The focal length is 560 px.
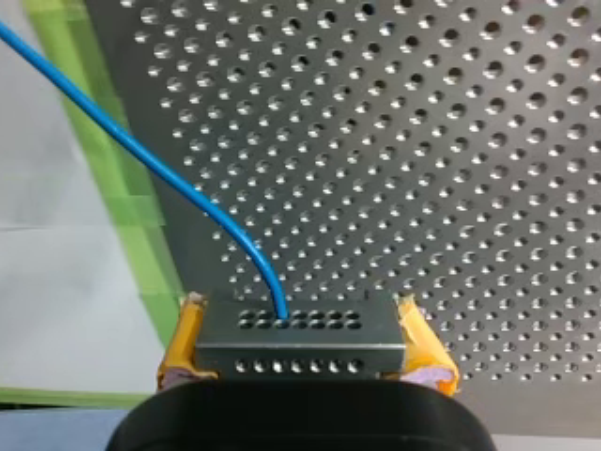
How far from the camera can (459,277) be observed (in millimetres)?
379

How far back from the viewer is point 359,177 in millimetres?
353

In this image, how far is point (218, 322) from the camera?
11.8 cm

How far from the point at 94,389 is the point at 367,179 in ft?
1.25

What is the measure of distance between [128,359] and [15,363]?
0.471ft

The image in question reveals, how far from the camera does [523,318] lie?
38.7 cm

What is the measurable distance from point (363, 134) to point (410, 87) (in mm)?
38

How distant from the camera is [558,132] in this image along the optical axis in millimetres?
311

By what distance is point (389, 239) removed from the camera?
374 mm

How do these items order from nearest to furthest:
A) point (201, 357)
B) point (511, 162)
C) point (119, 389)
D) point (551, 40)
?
point (201, 357)
point (551, 40)
point (511, 162)
point (119, 389)

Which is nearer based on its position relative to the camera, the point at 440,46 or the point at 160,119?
the point at 440,46

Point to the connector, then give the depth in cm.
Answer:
[301,357], 11.0 cm

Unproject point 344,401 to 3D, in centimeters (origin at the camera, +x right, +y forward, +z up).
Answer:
(0.6, 8.1, -2.5)

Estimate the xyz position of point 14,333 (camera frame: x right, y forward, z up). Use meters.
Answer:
(-0.280, 0.546, -0.106)

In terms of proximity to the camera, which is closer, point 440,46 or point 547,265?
point 440,46

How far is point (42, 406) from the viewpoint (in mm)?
606

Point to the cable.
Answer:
(169, 177)

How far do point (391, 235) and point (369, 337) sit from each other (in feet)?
0.87

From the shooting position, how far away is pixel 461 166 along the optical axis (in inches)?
13.17
